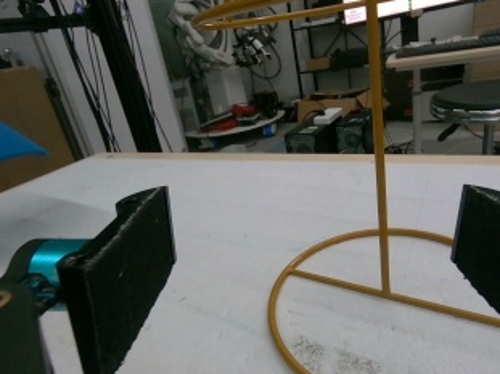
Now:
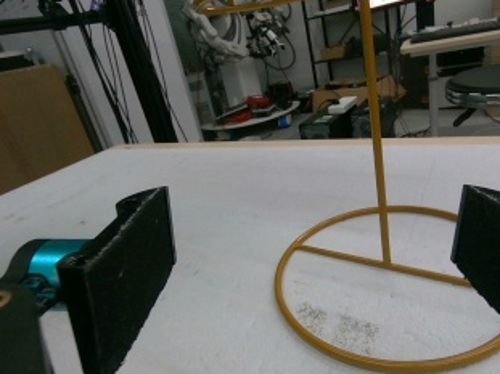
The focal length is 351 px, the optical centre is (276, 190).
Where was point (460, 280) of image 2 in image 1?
[462, 312]
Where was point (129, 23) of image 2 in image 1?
[113, 27]
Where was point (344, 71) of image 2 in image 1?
[329, 82]
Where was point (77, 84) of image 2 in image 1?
[58, 87]
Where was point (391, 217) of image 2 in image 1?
[390, 240]
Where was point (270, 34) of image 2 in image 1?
[257, 43]
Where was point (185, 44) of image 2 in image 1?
[170, 50]
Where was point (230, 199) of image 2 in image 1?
[219, 217]
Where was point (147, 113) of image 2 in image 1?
[130, 119]
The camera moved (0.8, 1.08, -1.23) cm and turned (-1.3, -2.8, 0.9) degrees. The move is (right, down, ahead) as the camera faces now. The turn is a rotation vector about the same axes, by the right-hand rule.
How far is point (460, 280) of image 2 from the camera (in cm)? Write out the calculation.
Match in image 1: (462, 312)
Lens distortion: small
Without the rotation = (462, 312) rotated by (1.3, 2.8, -0.9) degrees = (485, 303)
Disparity in x = 485 − 460 = 25 px
Pixels from centre = 485 − 276 = 209 px
Depth = (focal length × move right − pixels from centre × move ahead) ÷ disparity = (351 × 0.8 − 209 × (-1.23)) ÷ 25 = (280.8 − (-257.07)) ÷ 25 = 537.87 ÷ 25 = 21.5 cm
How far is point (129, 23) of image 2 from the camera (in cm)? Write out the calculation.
Match in image 1: (113, 27)
Lens distortion: small
Without the rotation = (113, 27) rotated by (1.3, 2.8, -0.9) degrees = (129, 23)
Disparity in x = 129 − 129 = 0 px, too small to triangulate
Depth ≈ 124.7 cm
